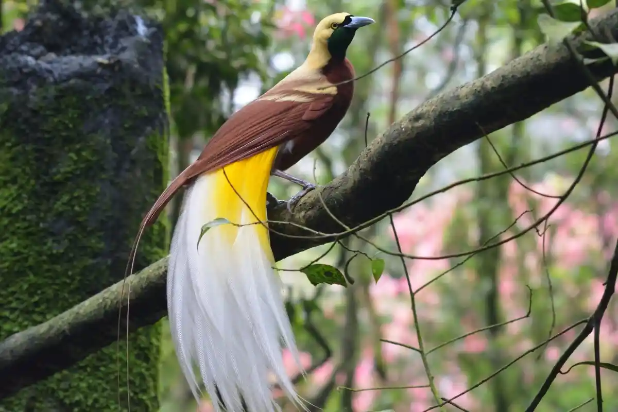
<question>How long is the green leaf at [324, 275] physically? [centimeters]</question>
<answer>4.6 cm.</answer>
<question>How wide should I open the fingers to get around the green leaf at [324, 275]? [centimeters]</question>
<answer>1.9 cm.</answer>
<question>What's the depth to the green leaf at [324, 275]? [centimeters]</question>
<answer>101.5 cm.</answer>
